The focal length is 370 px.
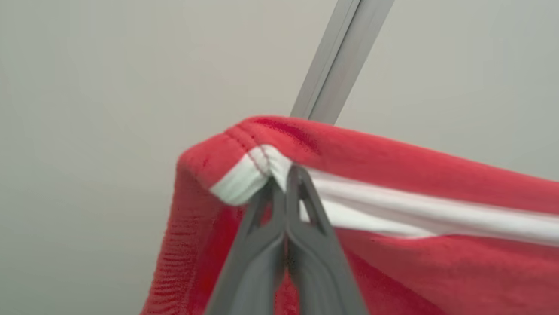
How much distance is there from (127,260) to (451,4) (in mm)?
546

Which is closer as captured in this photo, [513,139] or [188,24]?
[188,24]

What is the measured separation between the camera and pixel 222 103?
443mm

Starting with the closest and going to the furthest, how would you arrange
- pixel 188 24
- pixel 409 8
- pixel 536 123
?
1. pixel 188 24
2. pixel 409 8
3. pixel 536 123

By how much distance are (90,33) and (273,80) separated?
20.0 centimetres

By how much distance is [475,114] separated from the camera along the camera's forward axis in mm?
549

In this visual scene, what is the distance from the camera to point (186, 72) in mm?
416

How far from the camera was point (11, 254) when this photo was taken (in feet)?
1.531

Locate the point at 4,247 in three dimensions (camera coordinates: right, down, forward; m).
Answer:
(-0.338, 0.111, 0.459)

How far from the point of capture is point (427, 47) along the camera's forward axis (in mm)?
474

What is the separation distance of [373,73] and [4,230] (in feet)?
1.625

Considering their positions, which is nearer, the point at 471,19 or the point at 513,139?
the point at 471,19

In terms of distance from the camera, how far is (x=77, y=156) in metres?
0.430

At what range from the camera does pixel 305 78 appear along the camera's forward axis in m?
0.455

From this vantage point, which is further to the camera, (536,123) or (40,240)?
(536,123)

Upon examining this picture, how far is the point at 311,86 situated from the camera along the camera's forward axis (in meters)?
0.462

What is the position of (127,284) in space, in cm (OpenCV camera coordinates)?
(-21.7, 18.1, 53.6)

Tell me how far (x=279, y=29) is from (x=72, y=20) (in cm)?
21.1

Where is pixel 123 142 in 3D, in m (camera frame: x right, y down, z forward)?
(-0.181, -0.019, 0.436)

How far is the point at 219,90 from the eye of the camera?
435 millimetres

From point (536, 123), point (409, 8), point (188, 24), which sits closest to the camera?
point (188, 24)

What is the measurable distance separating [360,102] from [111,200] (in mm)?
344

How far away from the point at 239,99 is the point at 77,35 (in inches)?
7.09
